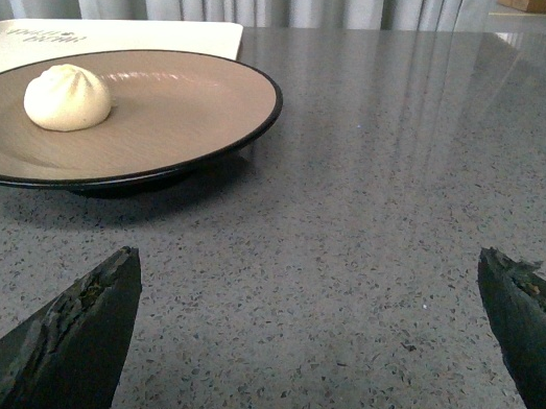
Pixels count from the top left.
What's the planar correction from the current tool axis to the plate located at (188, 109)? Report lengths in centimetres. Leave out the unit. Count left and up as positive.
(7.1, -5.7)
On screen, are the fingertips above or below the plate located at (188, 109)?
below
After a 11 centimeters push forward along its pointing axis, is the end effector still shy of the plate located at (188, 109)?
yes
